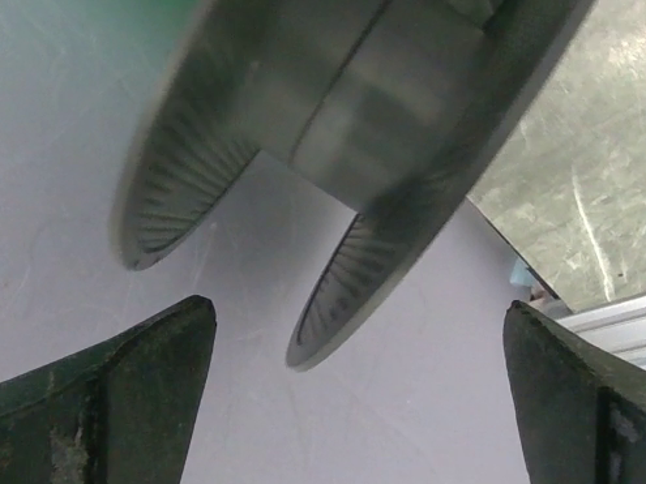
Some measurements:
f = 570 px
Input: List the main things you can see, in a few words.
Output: Grey spool, gripper fingers, pale scratched surface, mottled panel, metallic strip
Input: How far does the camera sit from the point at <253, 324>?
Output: Approx. 26.8 centimeters.
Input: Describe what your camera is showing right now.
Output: A dark grey spool-like object with two ribbed flanges fills the upper middle of the view, above a pale, scratched surface. Dark fingers reach in from the lower corners, and a mottled grey-green area with a light scratch is visible at the right. There is a blurry green patch at the top left.
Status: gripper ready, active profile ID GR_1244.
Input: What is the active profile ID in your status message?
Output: The active profile ID is GR_1244.
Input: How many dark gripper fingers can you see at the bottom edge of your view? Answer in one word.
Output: Two
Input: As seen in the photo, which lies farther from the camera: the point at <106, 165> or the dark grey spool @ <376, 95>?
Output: The point at <106, 165>.
